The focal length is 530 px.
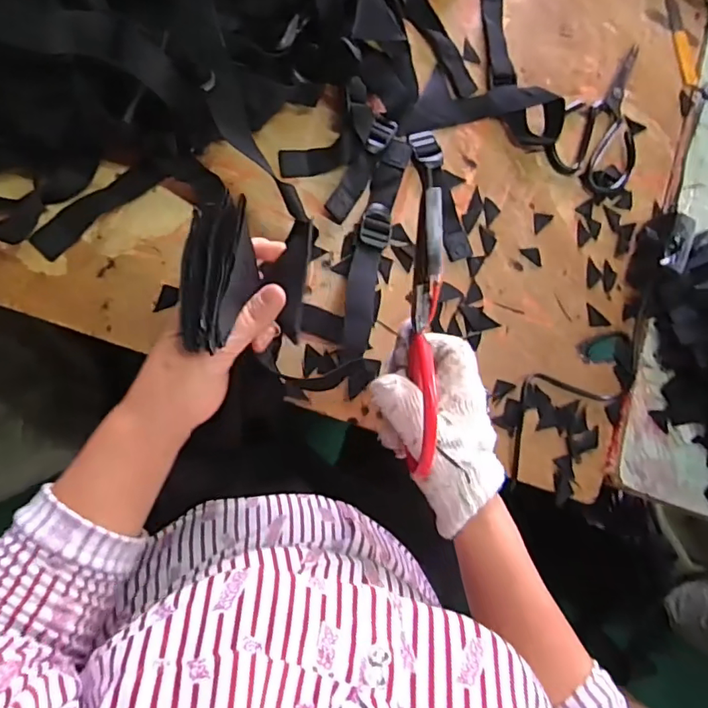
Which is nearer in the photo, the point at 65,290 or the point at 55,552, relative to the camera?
the point at 55,552

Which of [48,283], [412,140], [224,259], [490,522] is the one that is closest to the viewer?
[224,259]

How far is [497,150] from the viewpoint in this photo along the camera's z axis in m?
0.549

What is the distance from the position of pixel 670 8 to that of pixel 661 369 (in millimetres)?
423

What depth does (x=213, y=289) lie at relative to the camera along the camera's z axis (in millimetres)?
323

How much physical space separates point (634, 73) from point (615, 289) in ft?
0.823

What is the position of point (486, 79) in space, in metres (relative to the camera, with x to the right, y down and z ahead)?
(0.137, -0.284, 0.545)

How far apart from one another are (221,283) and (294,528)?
0.218 metres

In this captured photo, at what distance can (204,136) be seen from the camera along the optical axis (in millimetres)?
447

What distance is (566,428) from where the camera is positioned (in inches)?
21.73

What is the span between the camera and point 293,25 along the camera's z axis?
404mm

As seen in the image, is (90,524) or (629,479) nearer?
(90,524)

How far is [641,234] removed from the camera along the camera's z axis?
0.565 meters

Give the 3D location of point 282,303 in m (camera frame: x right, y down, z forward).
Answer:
(-0.047, -0.033, 0.345)

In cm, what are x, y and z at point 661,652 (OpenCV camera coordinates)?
(74.3, 72.0, 131.0)

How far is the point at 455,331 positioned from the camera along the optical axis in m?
0.527

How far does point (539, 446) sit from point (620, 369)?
126mm

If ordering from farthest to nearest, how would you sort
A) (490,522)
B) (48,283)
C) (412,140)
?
(412,140) → (48,283) → (490,522)

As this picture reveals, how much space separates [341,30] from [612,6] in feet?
1.203

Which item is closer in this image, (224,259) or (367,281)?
(224,259)

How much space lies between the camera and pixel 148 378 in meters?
0.337

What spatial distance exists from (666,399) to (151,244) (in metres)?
0.546

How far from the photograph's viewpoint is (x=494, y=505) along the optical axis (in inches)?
15.36
